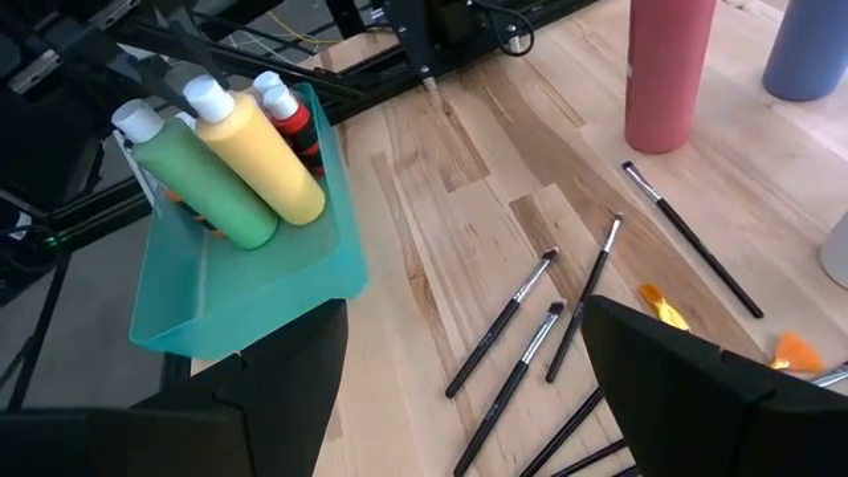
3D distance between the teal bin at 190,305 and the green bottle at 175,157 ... 15 centimetres.
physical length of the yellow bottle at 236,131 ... 16 centimetres.
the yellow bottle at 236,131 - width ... 5 centimetres.
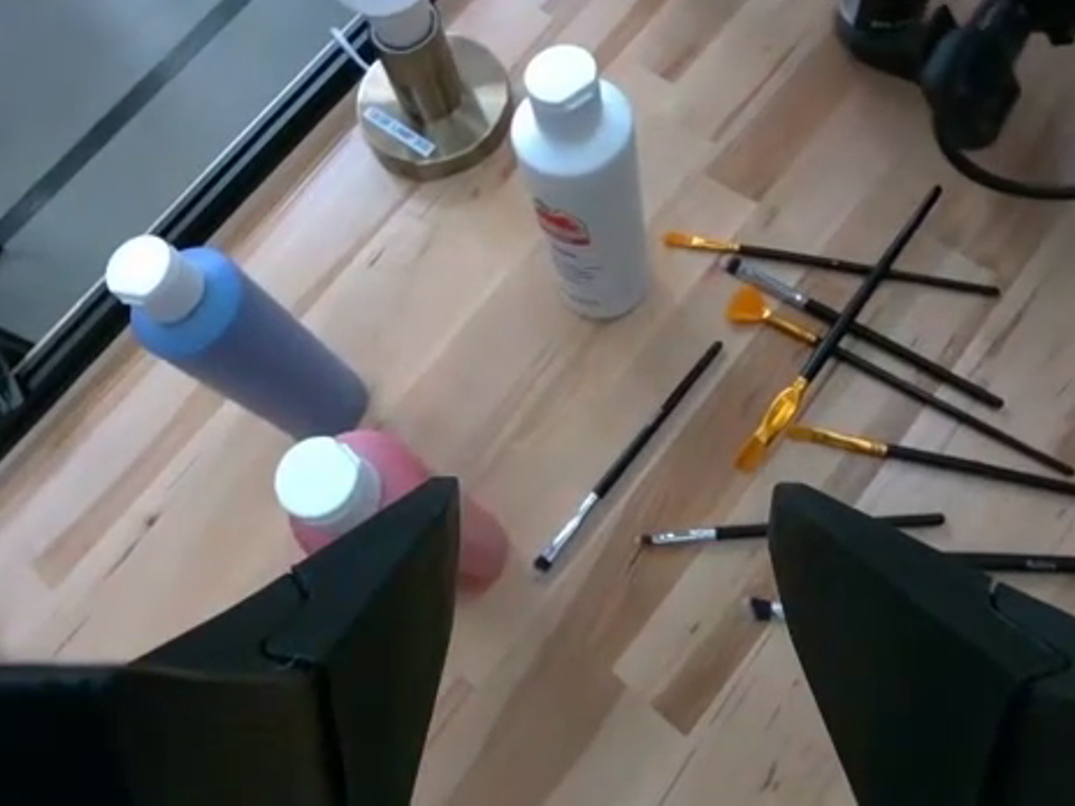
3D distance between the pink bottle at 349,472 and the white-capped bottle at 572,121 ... 15 centimetres.
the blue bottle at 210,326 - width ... 4 centimetres.
